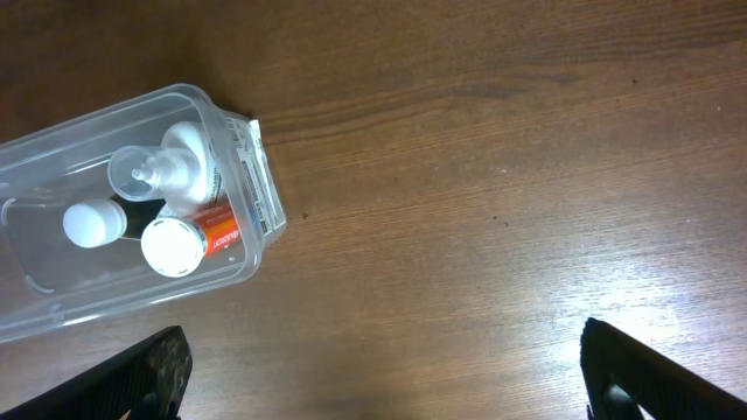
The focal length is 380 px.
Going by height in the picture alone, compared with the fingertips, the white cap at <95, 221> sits higher.
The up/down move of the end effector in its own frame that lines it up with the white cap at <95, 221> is 3.5 cm down.
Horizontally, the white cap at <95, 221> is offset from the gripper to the left.
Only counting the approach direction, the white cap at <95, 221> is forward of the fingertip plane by 14.1 cm.
